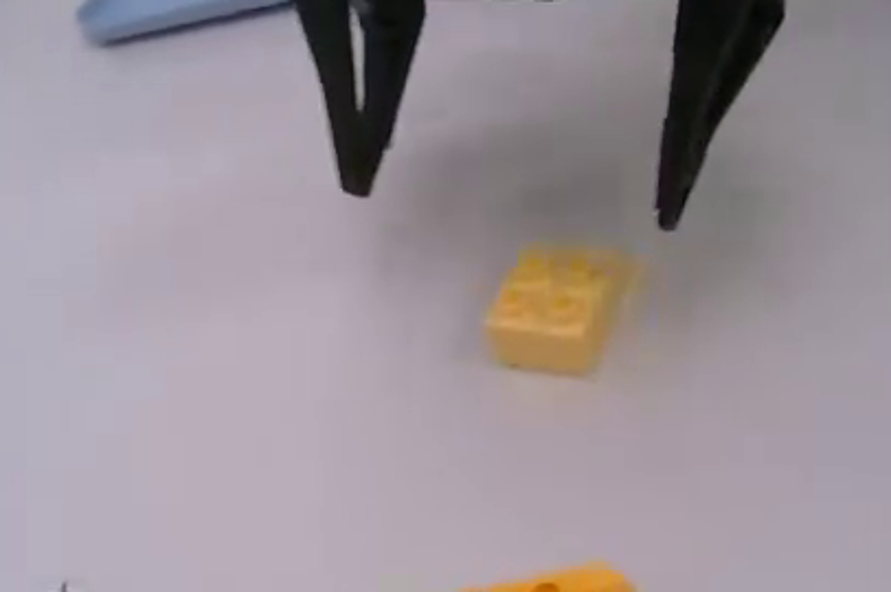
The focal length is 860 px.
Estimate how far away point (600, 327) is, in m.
0.26
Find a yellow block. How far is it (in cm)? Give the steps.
Location: (558, 301)
Endpoints: (530, 367), (582, 251)
Apparent size = sqrt((582 - 530)^2 + (367 - 251)^2) = 127 px
Real size: about 3.9 cm
Distance = focal length * real size / apparent size = 860 * 3.9 / 127 = 26.4 cm
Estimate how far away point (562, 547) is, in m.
0.22
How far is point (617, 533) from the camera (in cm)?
22.1
